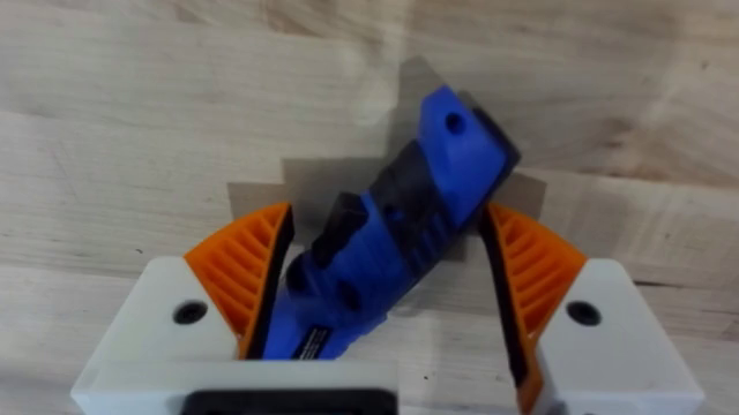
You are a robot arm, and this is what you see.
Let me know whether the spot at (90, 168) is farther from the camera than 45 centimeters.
No.

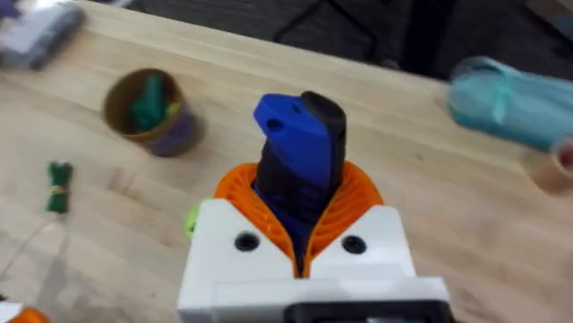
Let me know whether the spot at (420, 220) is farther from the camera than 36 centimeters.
Yes.

